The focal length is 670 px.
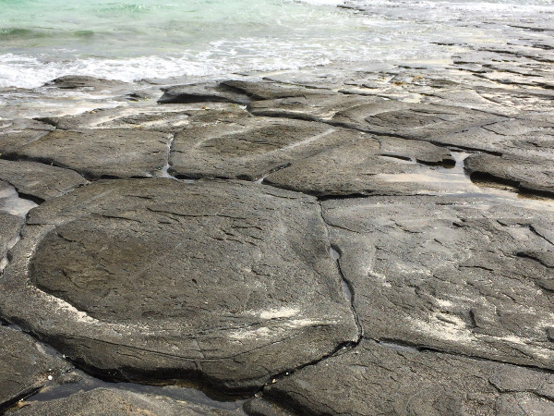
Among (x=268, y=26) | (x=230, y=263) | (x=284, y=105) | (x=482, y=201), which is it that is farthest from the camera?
(x=268, y=26)

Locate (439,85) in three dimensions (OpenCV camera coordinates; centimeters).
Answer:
(149, -113, 625)

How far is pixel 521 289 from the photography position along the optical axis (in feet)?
8.33

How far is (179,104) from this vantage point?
217 inches

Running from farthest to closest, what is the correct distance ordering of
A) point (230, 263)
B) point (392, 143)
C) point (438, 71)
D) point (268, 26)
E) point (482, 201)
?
point (268, 26)
point (438, 71)
point (392, 143)
point (482, 201)
point (230, 263)

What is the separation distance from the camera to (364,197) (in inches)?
134

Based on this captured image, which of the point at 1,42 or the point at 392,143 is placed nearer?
the point at 392,143

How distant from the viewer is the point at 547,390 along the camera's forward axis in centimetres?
198

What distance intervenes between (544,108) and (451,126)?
1061mm

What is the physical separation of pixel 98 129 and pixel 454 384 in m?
3.23

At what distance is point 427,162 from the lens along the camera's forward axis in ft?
13.0

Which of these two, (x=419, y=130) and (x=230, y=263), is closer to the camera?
(x=230, y=263)

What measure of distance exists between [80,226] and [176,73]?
14.7 feet

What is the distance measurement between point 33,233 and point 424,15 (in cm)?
1230

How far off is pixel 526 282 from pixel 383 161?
4.89 feet

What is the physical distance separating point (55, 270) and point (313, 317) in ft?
3.31

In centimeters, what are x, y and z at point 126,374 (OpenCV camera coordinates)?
(-45, 50, 200)

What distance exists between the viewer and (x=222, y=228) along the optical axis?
295 cm

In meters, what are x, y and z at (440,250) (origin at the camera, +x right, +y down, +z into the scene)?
(0.69, 0.18, 2.84)

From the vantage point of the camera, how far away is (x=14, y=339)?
2.10 metres

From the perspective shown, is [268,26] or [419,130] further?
[268,26]

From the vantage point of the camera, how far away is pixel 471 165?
3878 mm

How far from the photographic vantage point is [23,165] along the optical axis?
3.72 m
